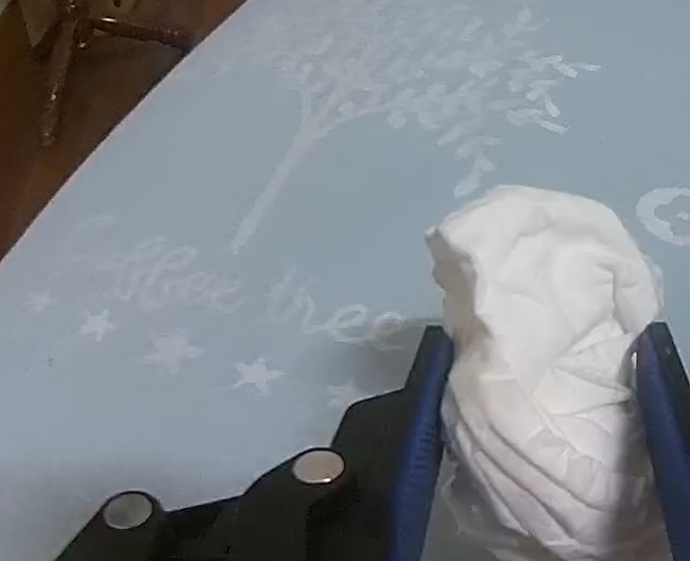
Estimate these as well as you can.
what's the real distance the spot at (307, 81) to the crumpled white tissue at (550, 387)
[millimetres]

Approximately 228 mm.

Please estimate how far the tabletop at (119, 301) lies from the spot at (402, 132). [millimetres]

I'd say 131 mm.

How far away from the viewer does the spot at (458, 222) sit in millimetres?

That's 114 mm.

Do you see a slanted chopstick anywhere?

No.

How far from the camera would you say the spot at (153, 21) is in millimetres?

I'd estimate 1515 mm.

